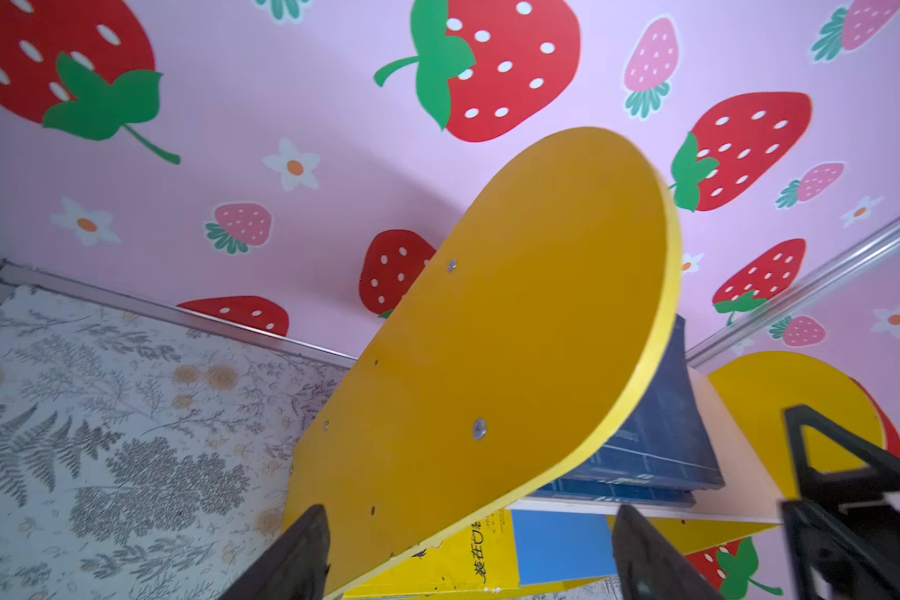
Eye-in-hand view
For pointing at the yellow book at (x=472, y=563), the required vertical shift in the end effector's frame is down.
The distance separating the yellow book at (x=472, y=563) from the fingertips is 35.3cm.
